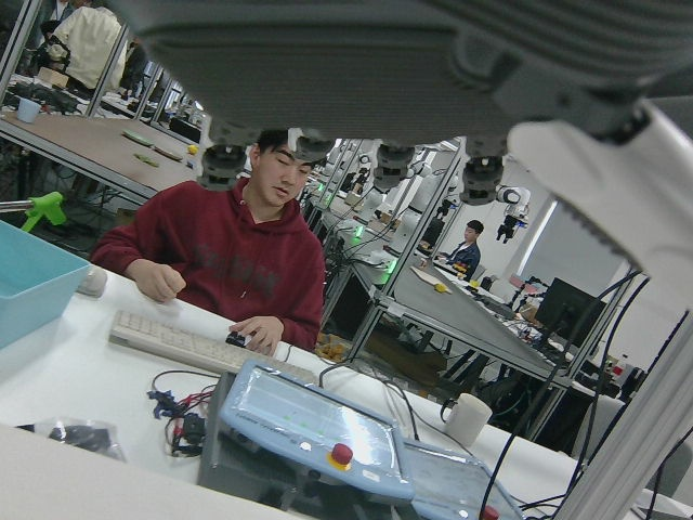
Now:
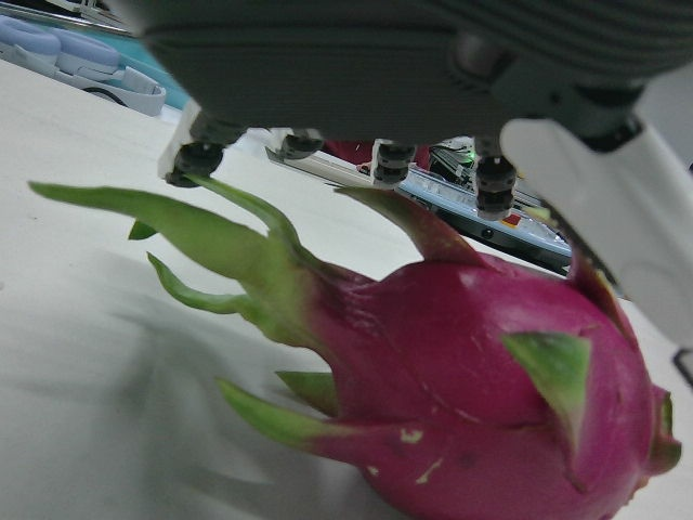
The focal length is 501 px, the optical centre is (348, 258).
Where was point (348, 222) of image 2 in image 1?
out of view
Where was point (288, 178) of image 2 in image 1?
[40, 462]
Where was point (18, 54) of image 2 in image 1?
out of view
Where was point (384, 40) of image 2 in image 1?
on the gripper
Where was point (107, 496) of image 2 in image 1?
out of view
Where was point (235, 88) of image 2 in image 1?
on the gripper
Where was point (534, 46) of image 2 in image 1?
on the gripper
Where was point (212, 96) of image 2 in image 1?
on the gripper
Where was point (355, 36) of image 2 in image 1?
on the gripper
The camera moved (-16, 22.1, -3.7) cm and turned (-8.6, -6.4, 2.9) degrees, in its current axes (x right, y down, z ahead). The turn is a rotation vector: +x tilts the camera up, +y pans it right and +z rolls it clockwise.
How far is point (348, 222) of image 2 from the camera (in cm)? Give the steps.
Match in image 1: out of view, so can't triangulate
Estimated depth ~ 50.0 cm
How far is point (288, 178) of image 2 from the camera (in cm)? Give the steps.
Match in image 1: (40, 462)
Lens distortion: small
Corrected for the turn = (40, 462) rotated by (8.6, 6.4, -2.9) degrees = (132, 382)
Disparity in y = 382 - 178 = 204 px
Pixels from centre = 382 - 258 = 124 px
Depth = (focal length * move down - pixels from centre * move ahead) / disparity = (501 * 22.1 - 124 * (-3.7)) / 204 = (11072.1 - (-458.8)) / 204 = 11530.9 / 204 = 56.5 cm
